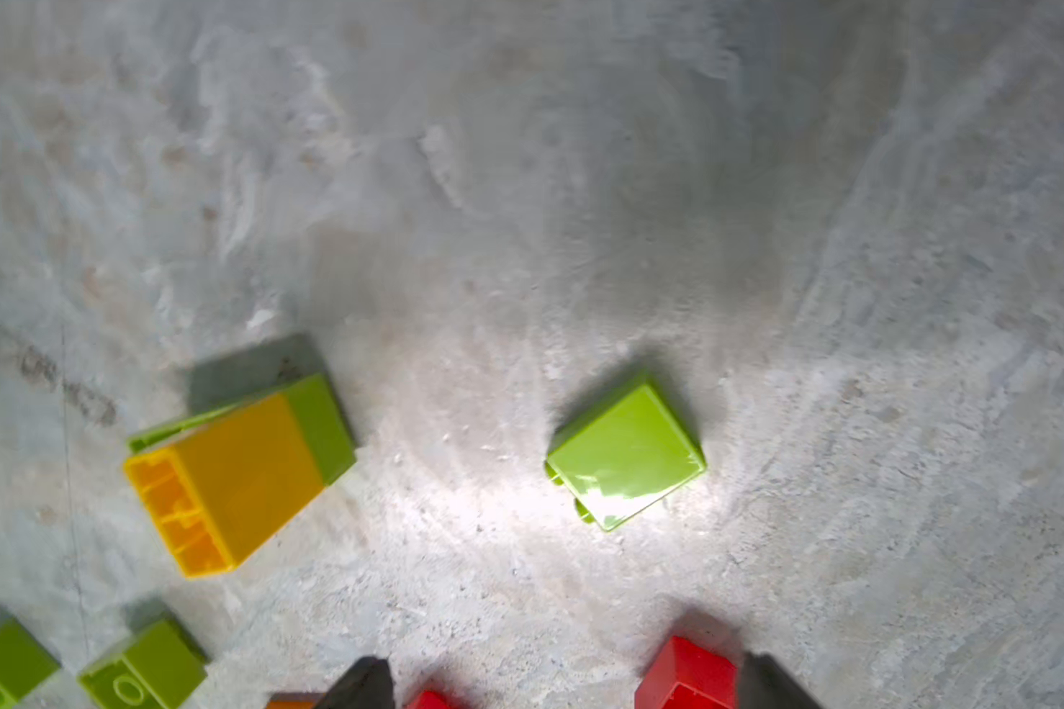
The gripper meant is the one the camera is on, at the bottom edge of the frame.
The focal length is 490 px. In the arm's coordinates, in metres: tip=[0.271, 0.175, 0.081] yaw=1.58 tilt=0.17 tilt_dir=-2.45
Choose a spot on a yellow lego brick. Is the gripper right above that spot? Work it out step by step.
Yellow lego brick: pixel (222, 484)
Spot straight below the gripper: (578, 513)
Error right in the image ≈ -0.089 m
Error up in the image ≈ 0.021 m
Image right, in the arm's axes = (cos(yaw), sin(yaw)) = (cos(1.58), sin(1.58)) = (-0.009, 1.000)
Image up, in the arm's axes = (-sin(yaw), cos(yaw)) = (-1.000, -0.009)
Move = error right * image right + error up * image up = -0.089 * (-0.009, 1.000) + 0.021 * (-1.000, -0.009) = (-0.020, -0.089) m
Target = tip + move = (0.271, 0.175) + (-0.020, -0.089) = (0.251, 0.086) m
Distance to move = sqrt((-0.020)^2 + (-0.089)^2) = 0.091 m
Lined up (within 0.02 m)? 0.091 >= 0.02, so no
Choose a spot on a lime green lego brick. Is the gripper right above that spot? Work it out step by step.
Lime green lego brick: pixel (146, 676)
Spot straight below the gripper: (578, 513)
Error right in the image ≈ -0.173 m
Error up in the image ≈ -0.081 m
Image right, in the arm's axes = (cos(yaw), sin(yaw)) = (cos(1.58), sin(1.58)) = (-0.009, 1.000)
Image up, in the arm's axes = (-sin(yaw), cos(yaw)) = (-1.000, -0.009)
Move = error right * image right + error up * image up = -0.173 * (-0.009, 1.000) + (-0.081) * (-1.000, -0.009) = (0.083, -0.172) m
Target = tip + move = (0.271, 0.175) + (0.083, -0.172) = (0.354, 0.003) m
Distance to move = sqrt(0.083^2 + (-0.172)^2) = 0.191 m
Lined up (within 0.02 m)? 0.191 >= 0.02, so no
